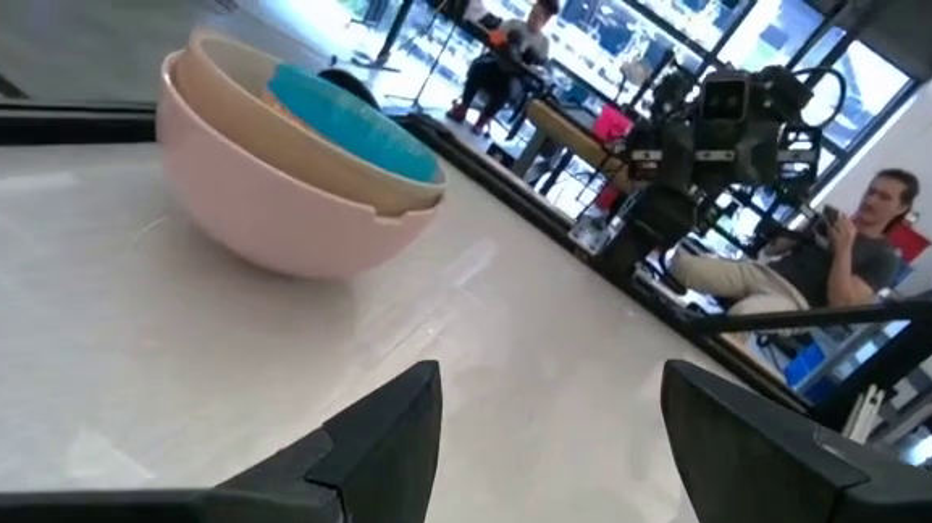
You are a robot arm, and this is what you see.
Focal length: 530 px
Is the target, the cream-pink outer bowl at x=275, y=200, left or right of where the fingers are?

left

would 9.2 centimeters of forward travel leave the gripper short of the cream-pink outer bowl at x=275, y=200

yes

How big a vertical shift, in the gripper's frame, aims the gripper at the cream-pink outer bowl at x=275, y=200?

0.9 centimeters up

